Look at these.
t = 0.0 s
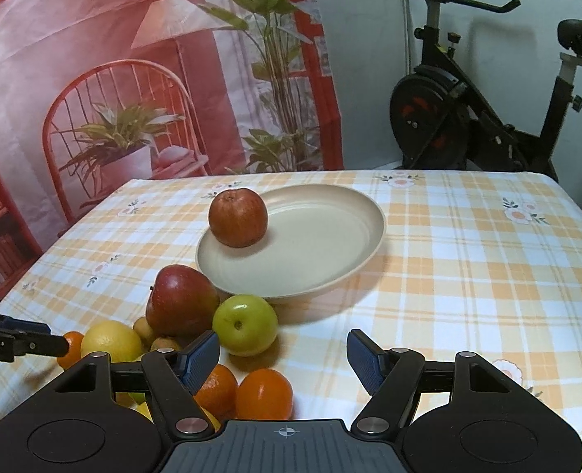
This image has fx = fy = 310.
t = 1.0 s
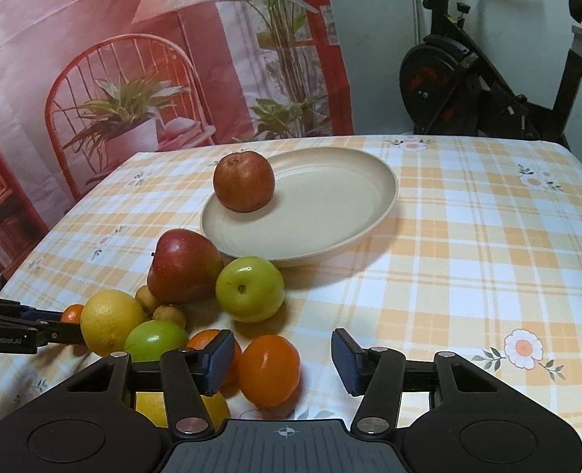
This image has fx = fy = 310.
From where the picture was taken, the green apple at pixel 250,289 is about 19.8cm away.
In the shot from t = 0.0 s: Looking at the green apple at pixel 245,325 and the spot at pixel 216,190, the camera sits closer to the green apple at pixel 245,325.
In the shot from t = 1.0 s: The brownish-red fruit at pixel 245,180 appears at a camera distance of 30.0cm.
